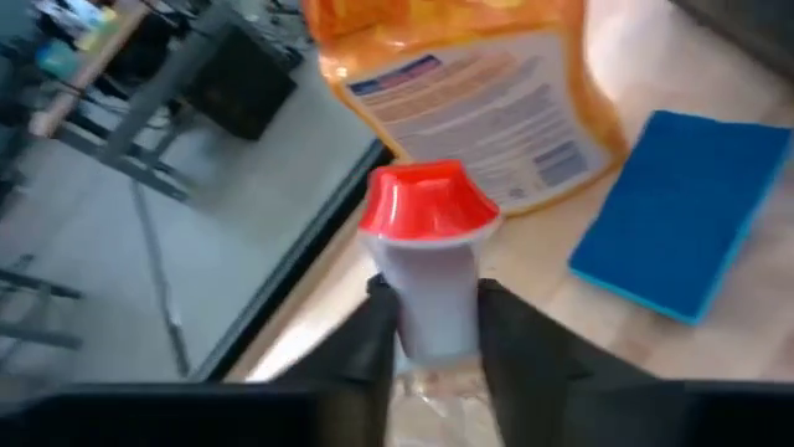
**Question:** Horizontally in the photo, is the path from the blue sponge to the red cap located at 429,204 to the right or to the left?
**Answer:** left

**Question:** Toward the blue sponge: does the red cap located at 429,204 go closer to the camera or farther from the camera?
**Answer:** farther

